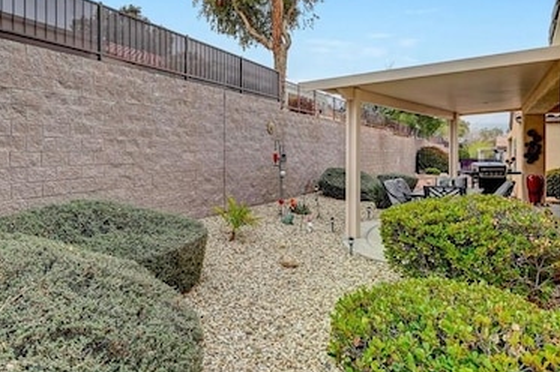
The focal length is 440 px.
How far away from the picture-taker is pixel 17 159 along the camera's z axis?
4.99 metres

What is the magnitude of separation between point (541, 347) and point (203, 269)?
4255 mm

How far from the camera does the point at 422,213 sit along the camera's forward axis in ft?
16.6

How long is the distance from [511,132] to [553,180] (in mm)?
10358

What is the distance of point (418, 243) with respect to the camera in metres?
4.91

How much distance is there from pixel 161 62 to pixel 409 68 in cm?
437

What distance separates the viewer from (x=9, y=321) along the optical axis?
1.92m

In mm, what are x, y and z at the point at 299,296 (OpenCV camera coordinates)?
(187, 1237, 5125)

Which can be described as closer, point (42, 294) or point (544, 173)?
point (42, 294)

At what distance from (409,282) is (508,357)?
0.95 metres

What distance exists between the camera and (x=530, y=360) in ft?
6.52

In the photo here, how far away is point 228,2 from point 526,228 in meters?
10.9

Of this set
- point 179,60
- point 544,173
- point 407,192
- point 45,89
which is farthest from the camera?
point 544,173

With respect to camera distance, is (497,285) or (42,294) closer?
(42,294)

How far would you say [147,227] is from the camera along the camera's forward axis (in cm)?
506

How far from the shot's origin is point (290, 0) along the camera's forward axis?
13105mm

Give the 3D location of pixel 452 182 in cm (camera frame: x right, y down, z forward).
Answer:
(423, -15, 1156)

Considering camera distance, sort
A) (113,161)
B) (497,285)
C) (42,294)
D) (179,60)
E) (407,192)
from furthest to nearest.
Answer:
1. (407,192)
2. (179,60)
3. (113,161)
4. (497,285)
5. (42,294)

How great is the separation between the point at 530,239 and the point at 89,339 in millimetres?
4057

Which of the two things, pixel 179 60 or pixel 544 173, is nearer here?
pixel 179 60

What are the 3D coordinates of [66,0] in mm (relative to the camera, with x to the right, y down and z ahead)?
(-3196, -2778, 6009)

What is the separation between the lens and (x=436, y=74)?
22.4 feet

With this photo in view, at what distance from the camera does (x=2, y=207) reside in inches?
190
